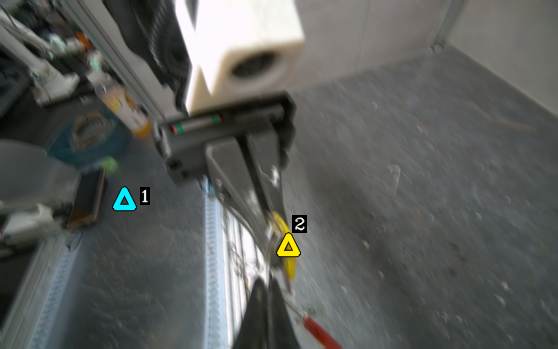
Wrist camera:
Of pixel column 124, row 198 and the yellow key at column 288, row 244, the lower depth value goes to the yellow key at column 288, row 244.
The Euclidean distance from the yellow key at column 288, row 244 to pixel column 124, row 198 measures 59 cm.
